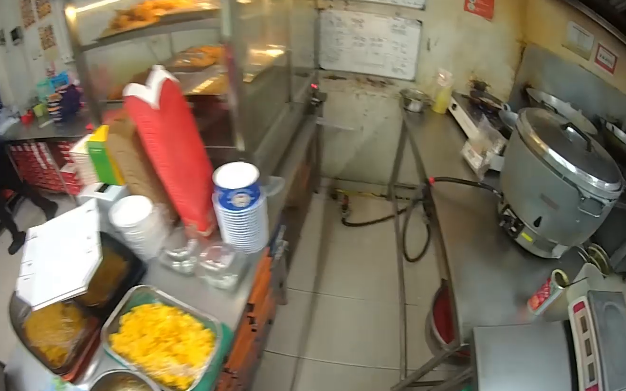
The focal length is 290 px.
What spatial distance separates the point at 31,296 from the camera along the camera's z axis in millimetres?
417

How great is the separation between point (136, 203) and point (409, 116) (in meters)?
1.448

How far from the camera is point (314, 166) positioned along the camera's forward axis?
6.445 ft

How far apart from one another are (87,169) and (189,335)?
0.621 meters

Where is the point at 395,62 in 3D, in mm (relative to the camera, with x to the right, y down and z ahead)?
(481, -766, 1515)

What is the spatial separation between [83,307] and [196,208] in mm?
439

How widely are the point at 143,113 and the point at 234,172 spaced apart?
0.863ft

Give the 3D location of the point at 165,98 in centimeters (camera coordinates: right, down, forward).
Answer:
(-30.8, -20.9, 53.9)

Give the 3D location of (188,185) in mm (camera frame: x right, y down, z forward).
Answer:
(-308, -26, 681)

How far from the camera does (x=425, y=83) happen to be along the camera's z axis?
1.531m

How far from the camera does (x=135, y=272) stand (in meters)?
0.687

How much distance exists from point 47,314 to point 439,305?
160.5 cm

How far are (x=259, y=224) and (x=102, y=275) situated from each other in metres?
0.479

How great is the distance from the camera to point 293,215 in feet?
5.786

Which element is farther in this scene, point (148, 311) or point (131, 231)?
point (131, 231)

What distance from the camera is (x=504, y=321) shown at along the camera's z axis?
1.977 ft

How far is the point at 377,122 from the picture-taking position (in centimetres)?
171.0

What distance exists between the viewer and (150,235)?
719 mm

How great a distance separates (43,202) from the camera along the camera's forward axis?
68.55 inches
